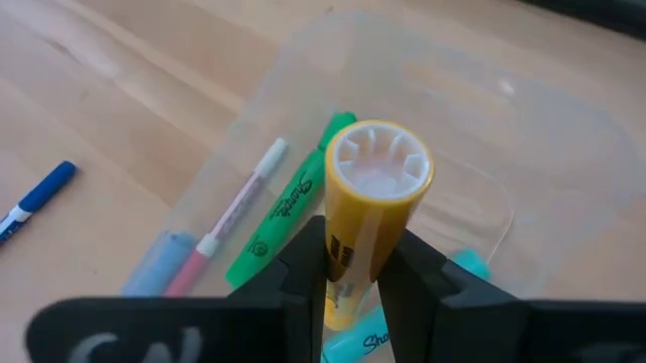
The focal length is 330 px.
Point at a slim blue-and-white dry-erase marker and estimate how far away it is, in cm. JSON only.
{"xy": [62, 174], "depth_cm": 26.3}
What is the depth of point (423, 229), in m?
0.198
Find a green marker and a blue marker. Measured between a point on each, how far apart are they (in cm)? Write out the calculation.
Green marker: pixel (297, 197), depth ≈ 20.0 cm
Blue marker: pixel (357, 342), depth ≈ 17.4 cm
Offset across the image ≈ 8.4 cm
Depth offset = 20.0 − 17.4 = 2.6 cm
Straight-line distance = √(offset across the image² + depth offset²) = √(8.4² + 2.6²) = 8.8 cm
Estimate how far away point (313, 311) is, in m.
0.065
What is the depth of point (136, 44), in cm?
29.7
